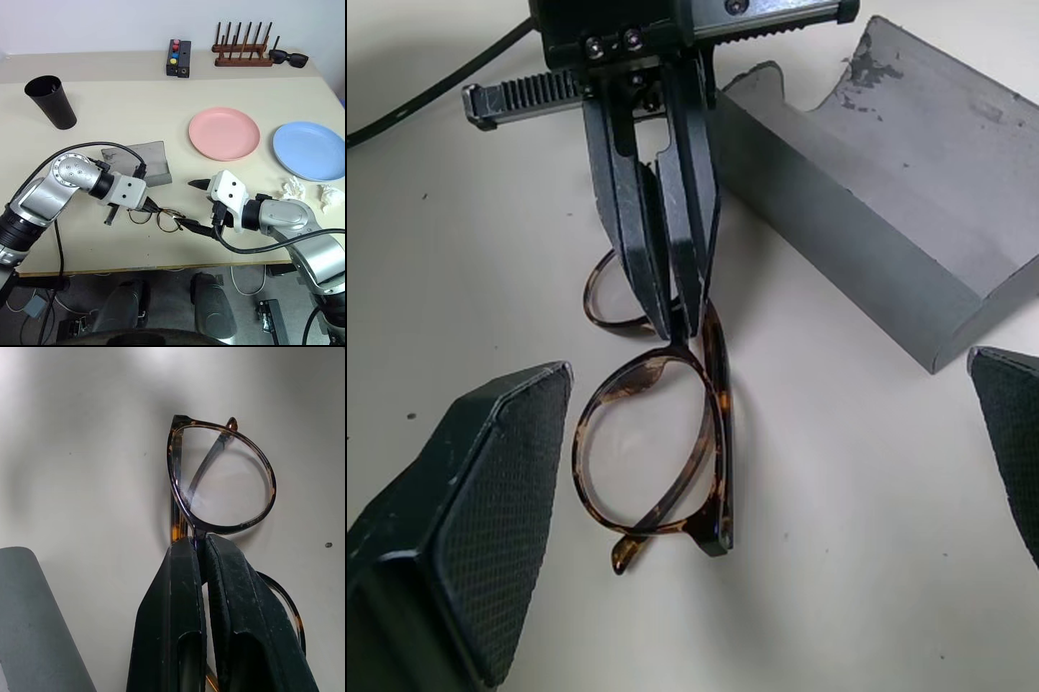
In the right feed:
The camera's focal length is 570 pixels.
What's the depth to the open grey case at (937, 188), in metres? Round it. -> about 0.24 metres
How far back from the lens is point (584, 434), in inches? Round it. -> about 7 inches
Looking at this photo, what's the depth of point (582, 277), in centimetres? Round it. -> about 21 centimetres
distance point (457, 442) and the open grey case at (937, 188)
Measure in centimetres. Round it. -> about 23 centimetres
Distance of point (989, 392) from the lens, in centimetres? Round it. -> about 9 centimetres
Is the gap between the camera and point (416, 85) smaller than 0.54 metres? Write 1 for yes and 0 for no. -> 1
